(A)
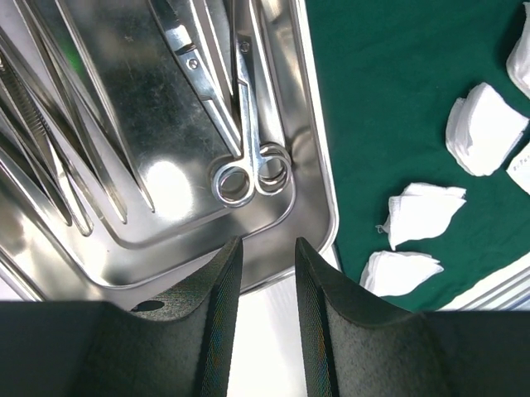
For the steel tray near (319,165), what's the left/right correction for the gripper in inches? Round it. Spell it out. Right one inch
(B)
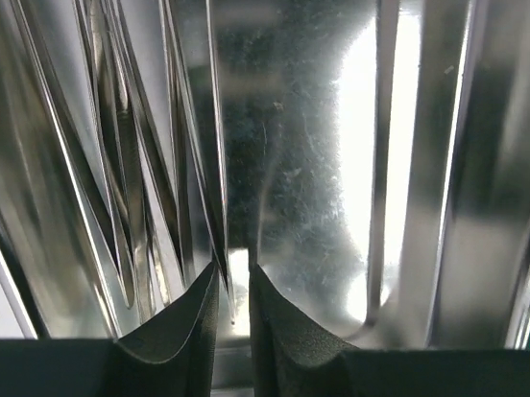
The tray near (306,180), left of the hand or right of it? Right
